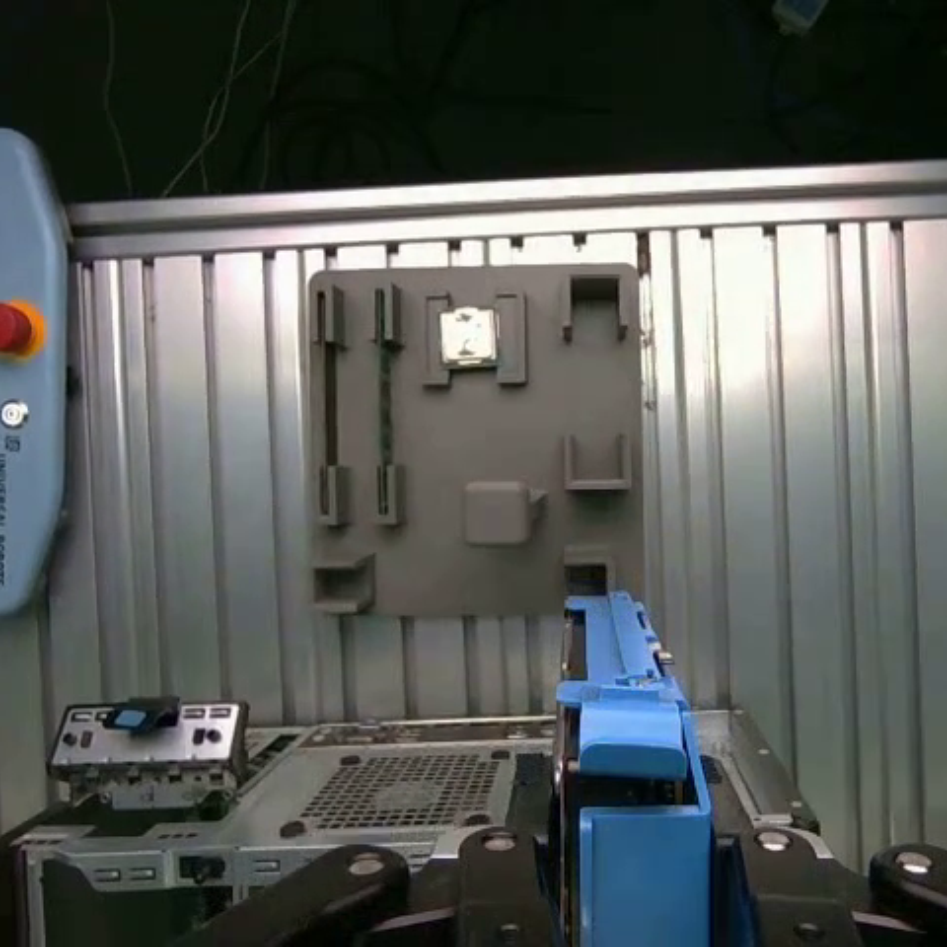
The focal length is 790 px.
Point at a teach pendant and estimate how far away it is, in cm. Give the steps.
Pixel: (0, 375)
Edge pixels: (9, 131), (9, 614)
Apparent size = 614 - 131 = 483 px
True size ≈ 29.0 cm
Depth = focal length × true size / apparent size = 790 × 29.0 / 483 = 47.4 cm
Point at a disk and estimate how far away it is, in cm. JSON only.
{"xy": [614, 691], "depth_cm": 14.9}
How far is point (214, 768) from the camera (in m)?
0.369
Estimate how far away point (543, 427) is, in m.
0.482
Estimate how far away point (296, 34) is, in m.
1.309
